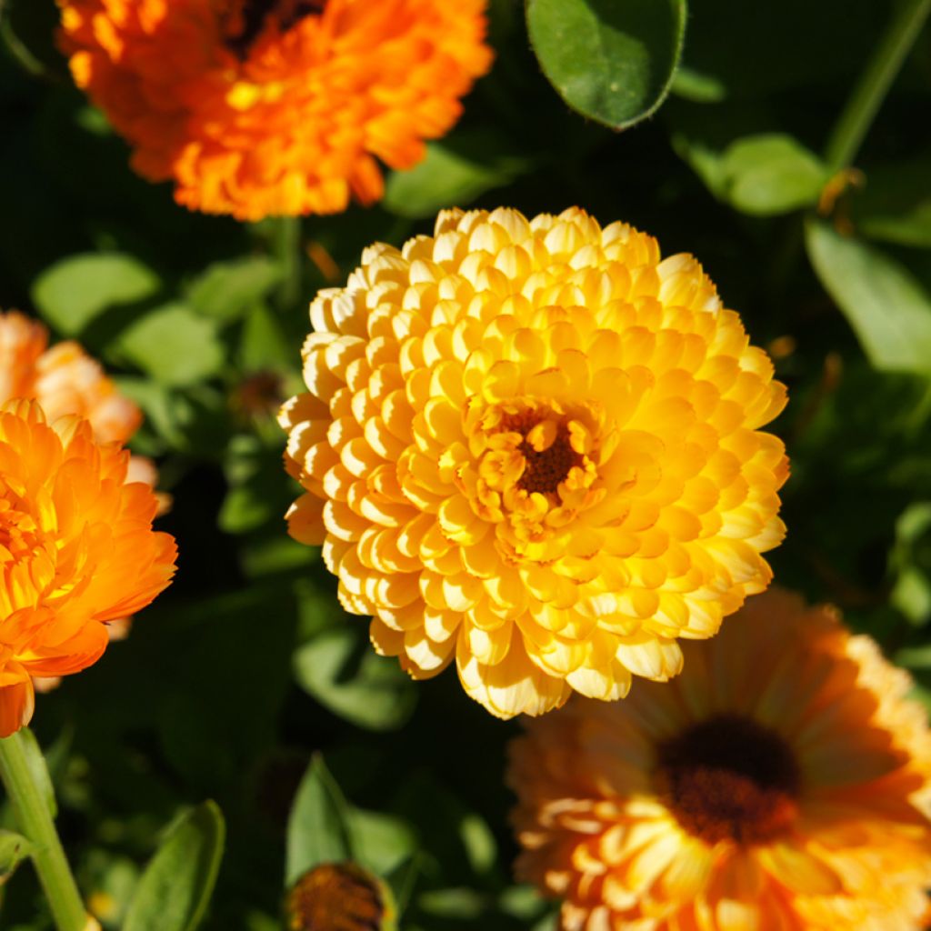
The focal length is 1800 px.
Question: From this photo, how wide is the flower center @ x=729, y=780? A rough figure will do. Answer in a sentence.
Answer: From the image, the width of the flower center @ x=729, y=780 is estimated at 18 mm.

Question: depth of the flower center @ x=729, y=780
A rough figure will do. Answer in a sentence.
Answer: Along the camera's viewing axis, the flower center @ x=729, y=780 is 227 mm out.

